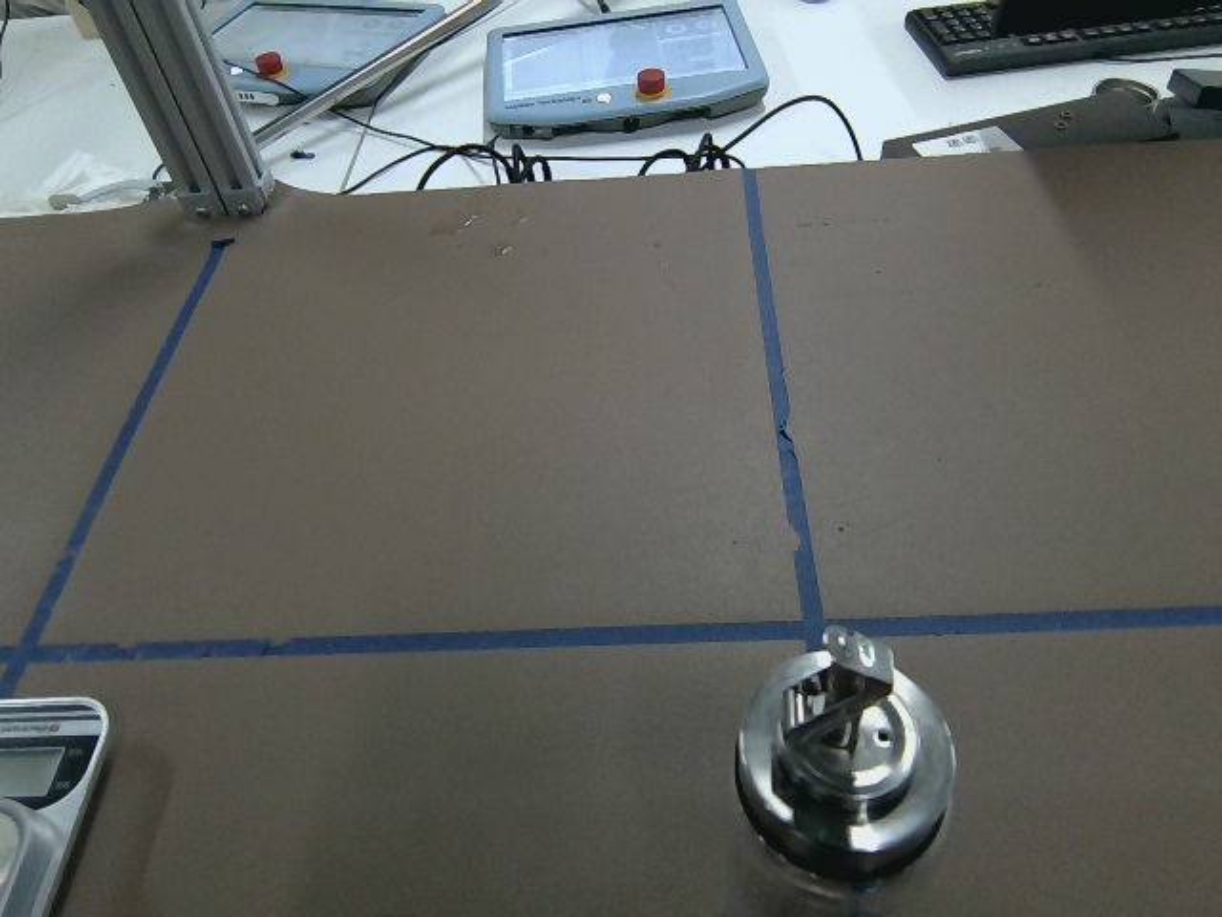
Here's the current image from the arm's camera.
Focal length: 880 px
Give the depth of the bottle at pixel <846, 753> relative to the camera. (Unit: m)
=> I'd estimate 0.205 m.
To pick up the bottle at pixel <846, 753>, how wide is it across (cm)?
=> It's about 5.5 cm across.
